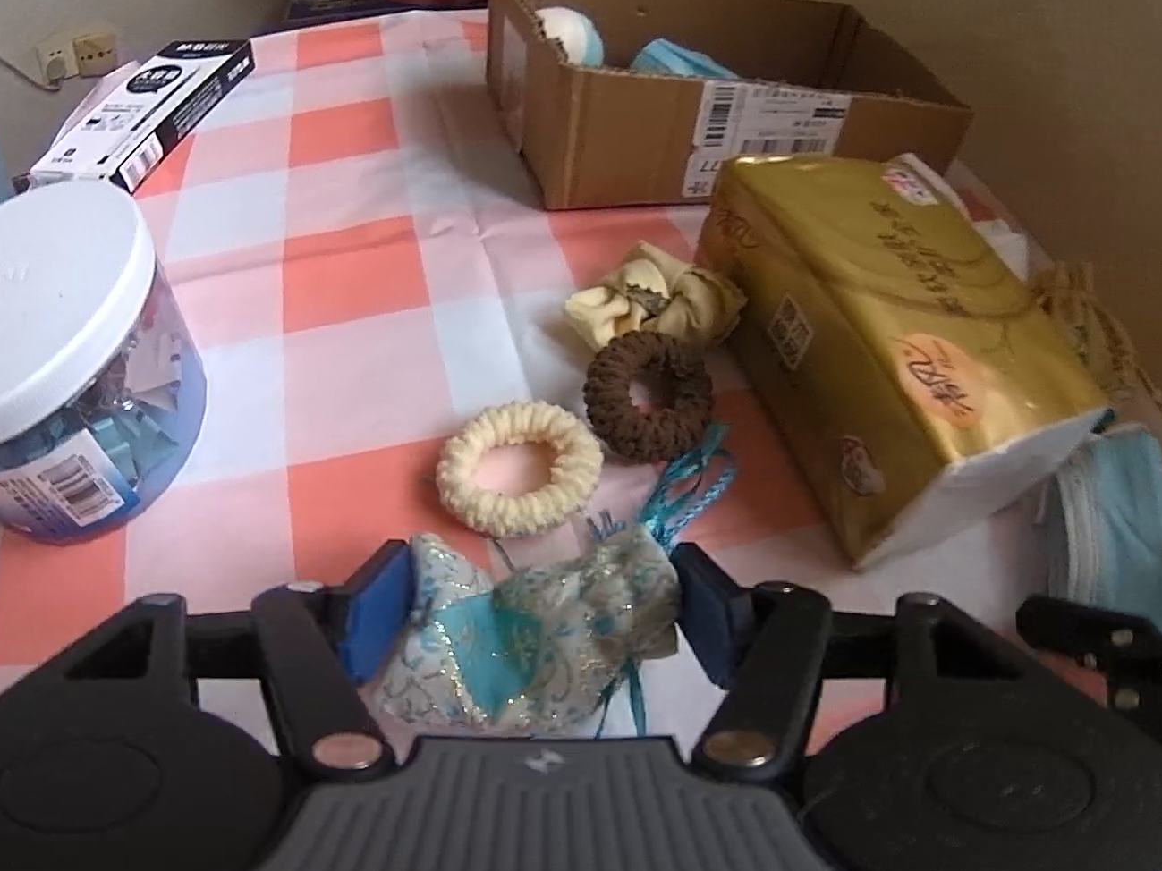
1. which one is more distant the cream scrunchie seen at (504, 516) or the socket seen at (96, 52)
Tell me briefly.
It's the socket.
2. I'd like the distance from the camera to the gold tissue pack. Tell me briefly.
Approximately 15 centimetres.
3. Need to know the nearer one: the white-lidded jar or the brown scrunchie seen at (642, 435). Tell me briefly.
The white-lidded jar is closer to the camera.
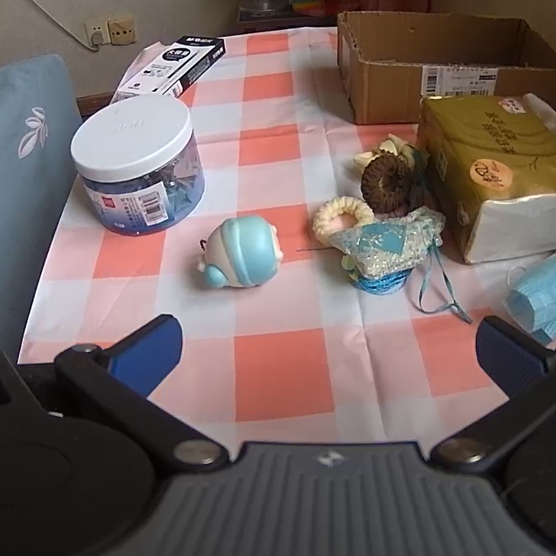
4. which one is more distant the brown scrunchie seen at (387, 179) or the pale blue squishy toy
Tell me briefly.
It's the brown scrunchie.
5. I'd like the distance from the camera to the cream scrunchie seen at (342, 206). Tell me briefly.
Approximately 33 centimetres.
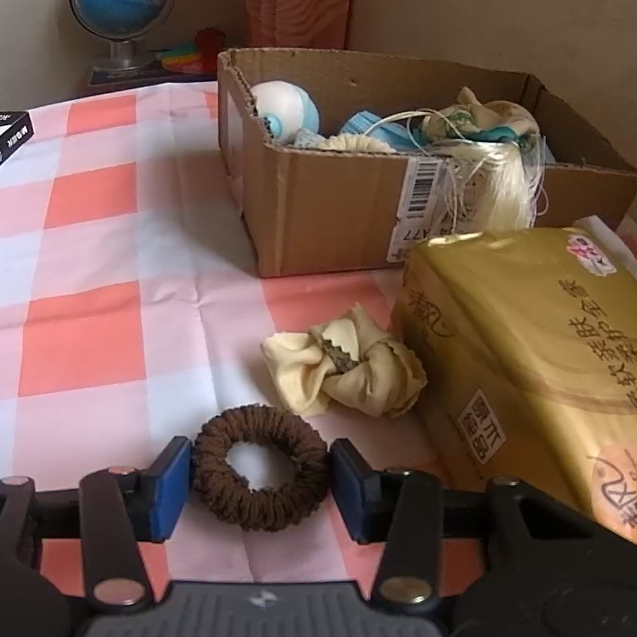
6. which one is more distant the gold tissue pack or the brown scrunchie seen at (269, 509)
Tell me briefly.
It's the brown scrunchie.
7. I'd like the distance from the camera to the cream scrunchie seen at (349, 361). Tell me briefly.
Approximately 17 centimetres.
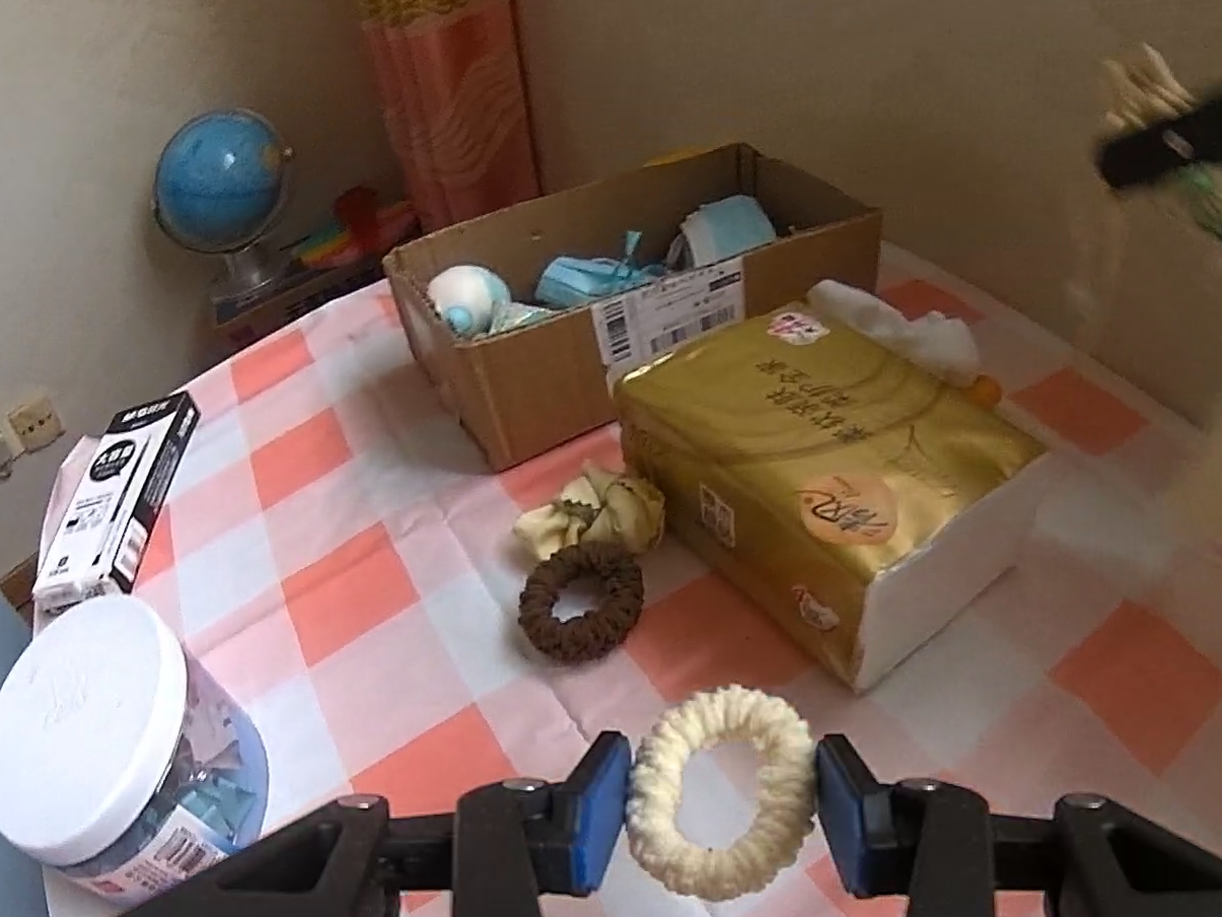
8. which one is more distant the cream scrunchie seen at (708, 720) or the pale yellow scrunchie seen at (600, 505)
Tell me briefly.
It's the pale yellow scrunchie.
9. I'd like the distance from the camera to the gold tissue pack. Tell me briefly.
Approximately 23 centimetres.
